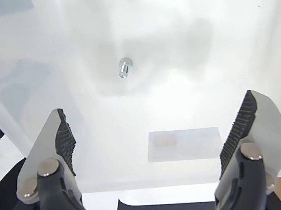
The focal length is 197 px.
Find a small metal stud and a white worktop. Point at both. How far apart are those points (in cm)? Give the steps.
Small metal stud: at (125, 66), depth ≈ 18.3 cm
White worktop: at (235, 16), depth ≈ 16.0 cm
Offset across the image ≈ 10.3 cm
Depth offset = 18.3 − 16.0 = 2.3 cm
Total distance = √(offset across the image² + depth offset²) = √(10.3² + 2.3²) = 10.6 cm
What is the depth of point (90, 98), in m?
0.214
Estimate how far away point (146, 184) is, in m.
0.145
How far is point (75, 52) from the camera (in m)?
0.179
